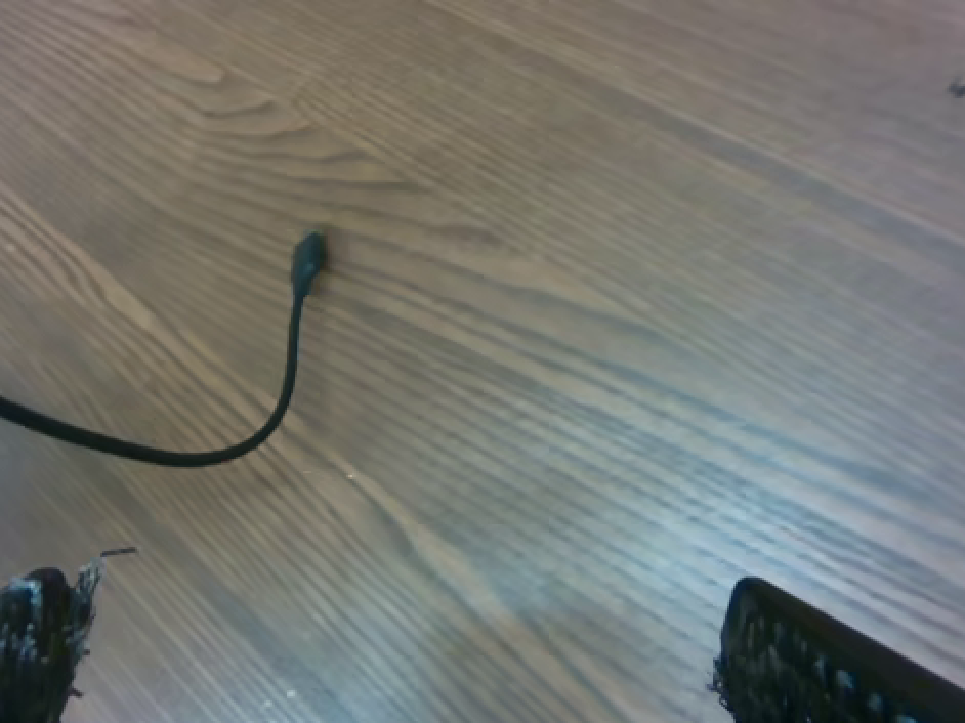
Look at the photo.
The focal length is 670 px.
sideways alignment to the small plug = 2.0 inches to the left
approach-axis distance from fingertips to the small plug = 9.3 inches
